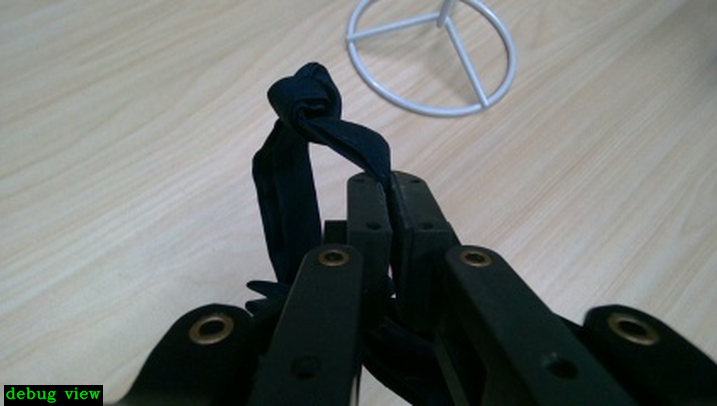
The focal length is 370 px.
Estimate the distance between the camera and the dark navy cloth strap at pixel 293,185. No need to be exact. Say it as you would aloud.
five inches
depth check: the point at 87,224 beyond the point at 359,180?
yes
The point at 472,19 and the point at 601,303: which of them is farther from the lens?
the point at 472,19
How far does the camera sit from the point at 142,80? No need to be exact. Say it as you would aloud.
ten inches
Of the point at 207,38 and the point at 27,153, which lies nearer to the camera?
the point at 27,153
